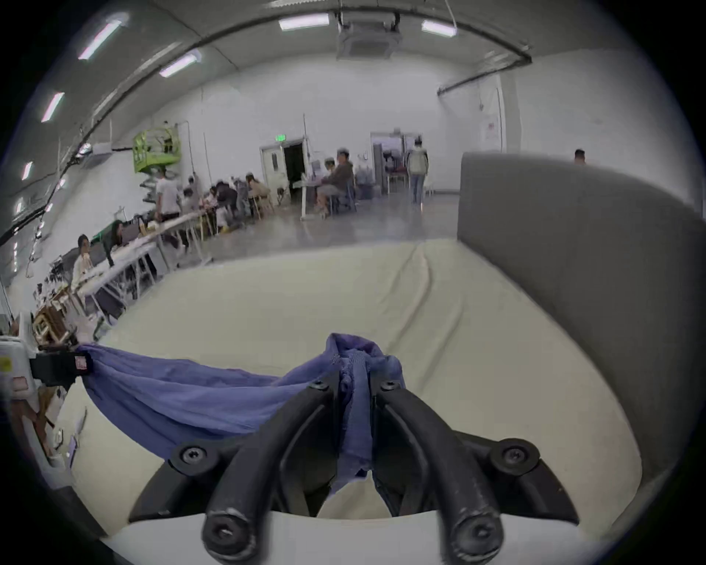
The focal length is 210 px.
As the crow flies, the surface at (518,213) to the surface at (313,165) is 6.38 m.
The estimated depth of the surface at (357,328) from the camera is 0.56 m.
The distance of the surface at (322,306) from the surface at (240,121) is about 7.27 m.
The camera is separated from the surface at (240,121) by 4.59 m.
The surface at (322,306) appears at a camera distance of 0.66 m.
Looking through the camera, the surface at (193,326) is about 0.60 m away.
